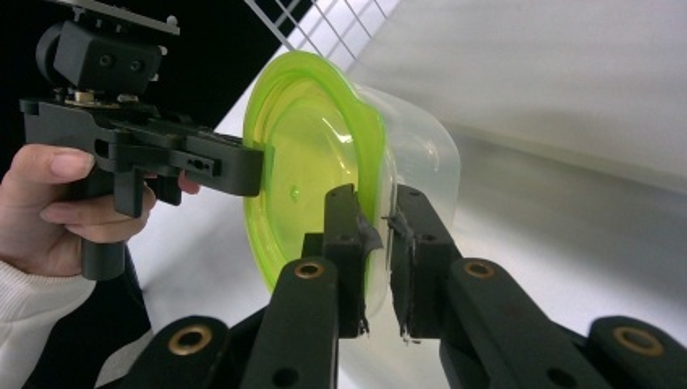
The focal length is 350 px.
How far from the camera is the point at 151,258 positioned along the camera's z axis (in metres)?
0.399

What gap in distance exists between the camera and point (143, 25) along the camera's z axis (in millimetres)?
183

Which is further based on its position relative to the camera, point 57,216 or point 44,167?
point 57,216

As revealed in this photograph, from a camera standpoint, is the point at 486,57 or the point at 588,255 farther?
the point at 486,57

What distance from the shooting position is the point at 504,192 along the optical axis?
191 millimetres

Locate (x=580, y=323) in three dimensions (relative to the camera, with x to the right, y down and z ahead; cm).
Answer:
(9.8, 5.3, 14.4)

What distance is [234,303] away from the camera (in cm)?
27.8

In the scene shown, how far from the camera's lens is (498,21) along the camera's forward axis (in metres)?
0.243

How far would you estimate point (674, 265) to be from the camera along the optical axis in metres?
0.136

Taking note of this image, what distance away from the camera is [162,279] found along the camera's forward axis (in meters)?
0.361

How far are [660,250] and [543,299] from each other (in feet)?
0.156

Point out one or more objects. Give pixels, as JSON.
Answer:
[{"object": "clear tub wall", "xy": [420, 162]}]

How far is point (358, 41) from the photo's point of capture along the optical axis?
1.142ft

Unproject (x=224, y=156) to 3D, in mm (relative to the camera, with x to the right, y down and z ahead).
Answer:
(-56, -18, 167)

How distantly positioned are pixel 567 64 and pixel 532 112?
0.112 ft

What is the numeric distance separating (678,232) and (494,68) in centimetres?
13.3

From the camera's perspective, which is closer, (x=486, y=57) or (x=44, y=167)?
(x=44, y=167)

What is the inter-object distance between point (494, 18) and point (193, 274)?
33.0 centimetres
